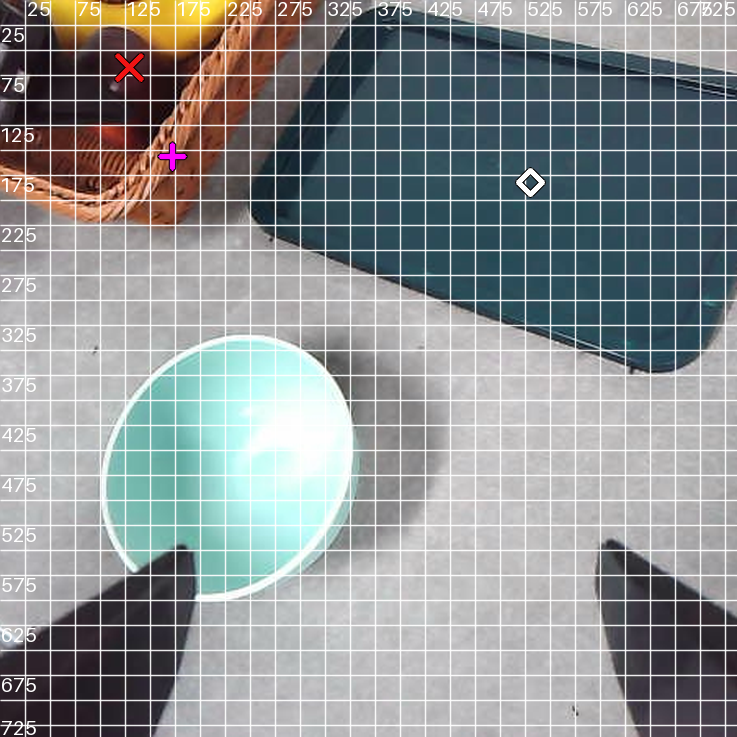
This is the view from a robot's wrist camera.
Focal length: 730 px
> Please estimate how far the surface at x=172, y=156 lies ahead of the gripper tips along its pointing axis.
~30.3 centimeters.
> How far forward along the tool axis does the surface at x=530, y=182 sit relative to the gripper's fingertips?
~29.7 centimeters.
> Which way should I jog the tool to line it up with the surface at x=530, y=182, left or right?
Right.
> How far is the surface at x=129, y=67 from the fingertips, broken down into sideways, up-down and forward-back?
Left by 15.4 centimeters / up by 9.1 centimeters / forward by 36.4 centimeters.
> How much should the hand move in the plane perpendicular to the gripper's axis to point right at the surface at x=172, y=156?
Left by 11.7 centimeters / up by 4.6 centimeters.
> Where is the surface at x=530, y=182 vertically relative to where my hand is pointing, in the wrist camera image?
Up by 3.4 centimeters.
